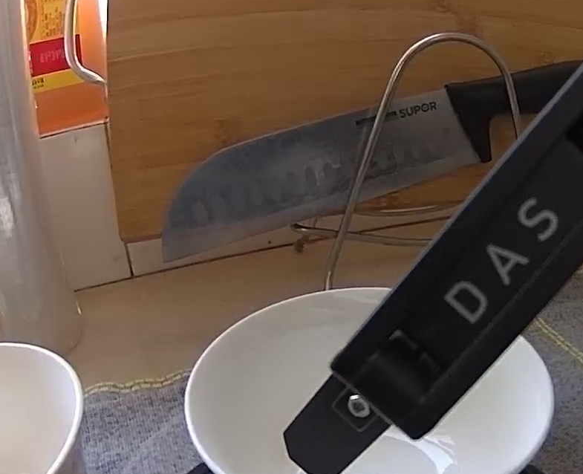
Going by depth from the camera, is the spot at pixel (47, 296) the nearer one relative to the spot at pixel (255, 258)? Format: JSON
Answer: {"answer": true}
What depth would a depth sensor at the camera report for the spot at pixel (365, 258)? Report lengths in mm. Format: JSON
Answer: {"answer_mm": 359}
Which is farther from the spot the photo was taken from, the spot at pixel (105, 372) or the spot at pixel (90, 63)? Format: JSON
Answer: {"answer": "spot at pixel (90, 63)"}
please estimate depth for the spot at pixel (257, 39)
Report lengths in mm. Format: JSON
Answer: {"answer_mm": 288}
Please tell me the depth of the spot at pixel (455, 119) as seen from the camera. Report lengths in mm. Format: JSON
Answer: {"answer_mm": 293}
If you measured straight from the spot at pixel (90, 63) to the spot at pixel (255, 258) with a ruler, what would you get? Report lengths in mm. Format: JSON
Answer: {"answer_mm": 171}
